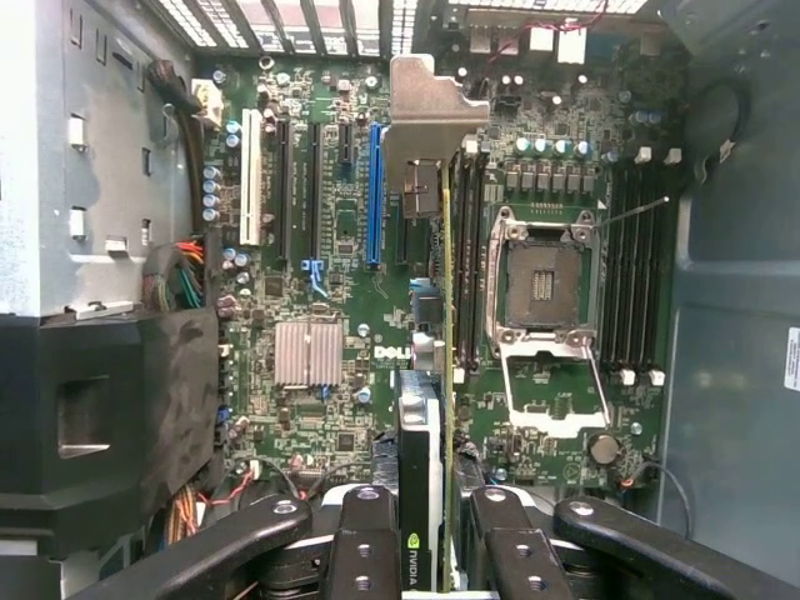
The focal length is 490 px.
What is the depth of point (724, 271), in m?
0.290
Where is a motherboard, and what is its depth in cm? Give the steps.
Location: (329, 303)
Edges: (224, 257), (670, 266)
Size in the image = sqrt((670 - 224)^2 + (266 - 257)^2) = 446 px
Physical size ≈ 30.3 cm
Distance = focal length * physical size / size in the image = 490 * 30.3 / 446 = 33.3 cm
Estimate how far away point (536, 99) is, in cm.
32.7
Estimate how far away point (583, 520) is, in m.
0.094
